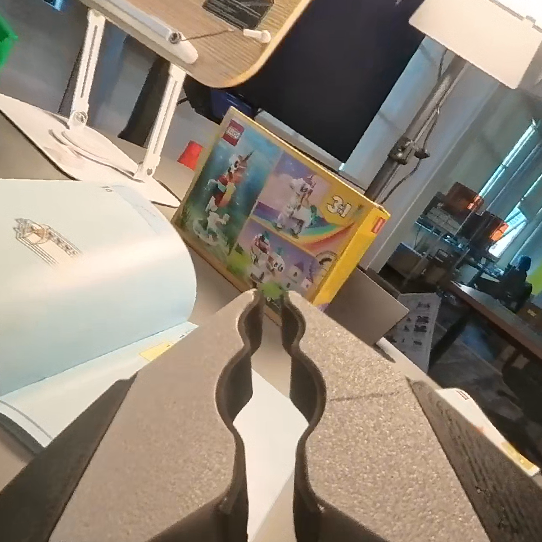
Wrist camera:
[request] Between the point at (x=263, y=148) and the point at (x=137, y=384), what's closest to the camera?
[reply] The point at (x=137, y=384).
[request] Please tell me whether the yellow lego box at (x=276, y=239) or the point at (x=54, y=368) is farther from the camera.
[reply] The yellow lego box at (x=276, y=239).
[request] Can you measure the yellow lego box at (x=276, y=239) to the point at (x=205, y=500)? [metres]
[reply] 0.38 meters.
[request] Can you measure the point at (x=108, y=178) to the point at (x=523, y=398)? [metres]
[reply] 2.71 meters.
[request] What is the depth value of the point at (x=108, y=178)? [metres]
[reply] 0.54 meters.
[request] Based on this photo, what's the distance between the point at (x=54, y=368) and the point at (x=263, y=148)? [metres]
[reply] 0.30 meters.
